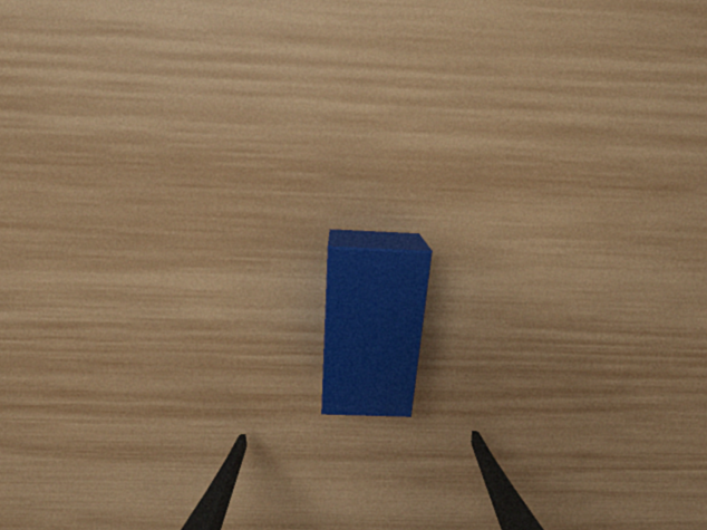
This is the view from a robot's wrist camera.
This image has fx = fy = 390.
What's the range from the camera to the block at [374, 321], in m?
0.118m.
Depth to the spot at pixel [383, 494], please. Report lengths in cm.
16.9cm.
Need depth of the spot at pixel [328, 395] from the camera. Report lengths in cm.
12.6cm.
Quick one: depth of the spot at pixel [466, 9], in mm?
111mm.
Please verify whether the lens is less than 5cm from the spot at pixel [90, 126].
No.
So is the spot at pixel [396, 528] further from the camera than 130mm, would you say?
Yes.
